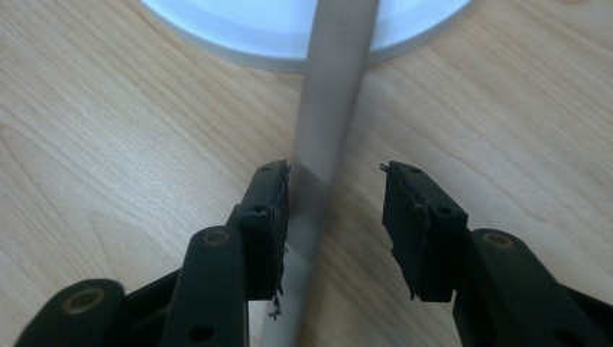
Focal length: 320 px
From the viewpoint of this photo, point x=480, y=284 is 6 cm away.
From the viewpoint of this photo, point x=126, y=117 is 14 cm away.
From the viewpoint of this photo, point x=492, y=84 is 14 cm away.
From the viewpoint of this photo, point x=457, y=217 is 7 cm away.
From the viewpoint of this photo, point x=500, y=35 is 14 cm away.
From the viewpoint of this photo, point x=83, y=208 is 14 cm away.
